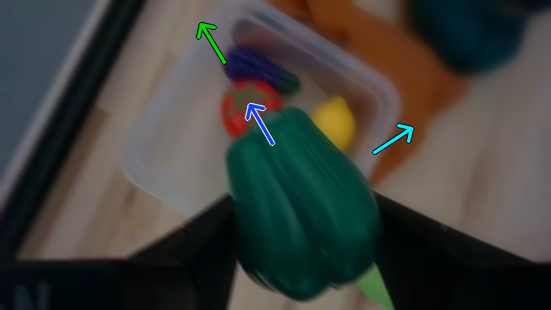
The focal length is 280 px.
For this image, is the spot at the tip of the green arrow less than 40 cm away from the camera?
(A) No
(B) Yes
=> B
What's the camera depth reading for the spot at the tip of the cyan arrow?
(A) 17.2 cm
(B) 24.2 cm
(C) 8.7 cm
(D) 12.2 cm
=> B
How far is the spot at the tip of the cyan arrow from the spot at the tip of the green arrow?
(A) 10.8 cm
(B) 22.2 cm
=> B
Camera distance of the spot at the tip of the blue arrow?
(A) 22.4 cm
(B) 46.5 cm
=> A
